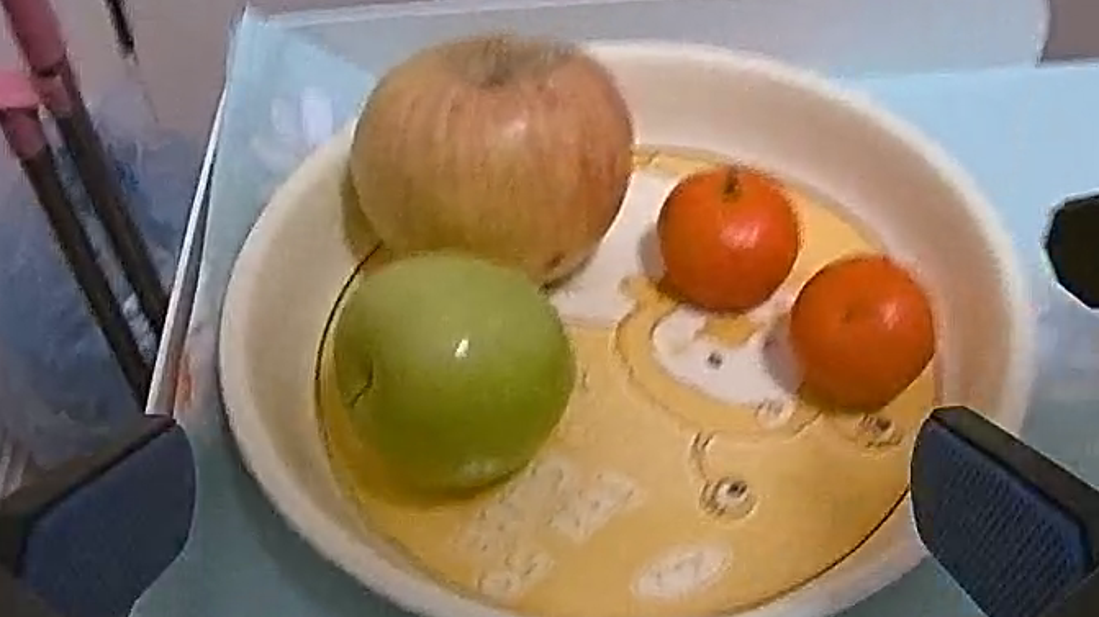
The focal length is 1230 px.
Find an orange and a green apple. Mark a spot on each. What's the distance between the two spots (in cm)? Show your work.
Orange: pixel (726, 226), depth: about 31.9 cm
Green apple: pixel (452, 359), depth: about 26.4 cm
Difference across the image: about 7.2 cm
Depth difference = 31.9 - 26.4 = 5.5 cm
Total distance = sqrt(difference across the image^2 + depth difference^2) = sqrt(7.2^2 + 5.5^2) = 9.1 cm
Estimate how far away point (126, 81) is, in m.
1.458
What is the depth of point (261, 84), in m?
0.360
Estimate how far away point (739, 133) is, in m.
0.372
